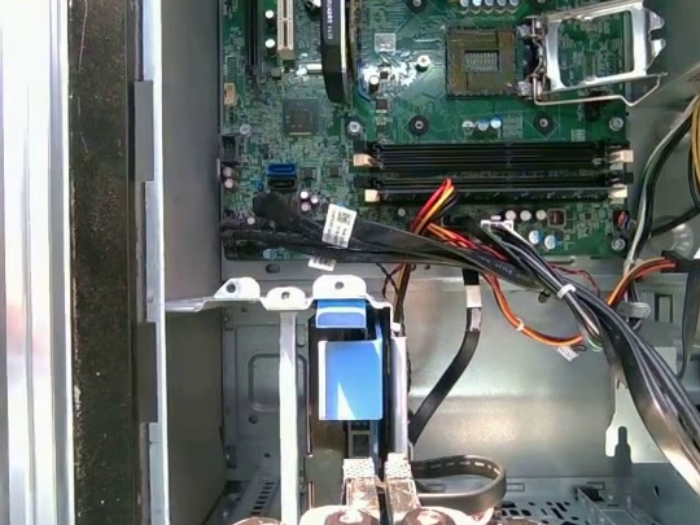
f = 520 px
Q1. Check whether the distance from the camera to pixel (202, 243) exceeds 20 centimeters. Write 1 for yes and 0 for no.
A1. 1

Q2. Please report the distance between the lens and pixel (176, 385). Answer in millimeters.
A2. About 230 millimeters from the camera.

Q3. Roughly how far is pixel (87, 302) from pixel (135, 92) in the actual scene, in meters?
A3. roughly 0.067 meters

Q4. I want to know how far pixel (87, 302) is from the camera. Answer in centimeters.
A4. That's 15.4 centimeters.

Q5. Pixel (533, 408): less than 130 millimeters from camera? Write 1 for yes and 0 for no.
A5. 0

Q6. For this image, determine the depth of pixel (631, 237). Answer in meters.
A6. Its depth is about 0.306 meters.

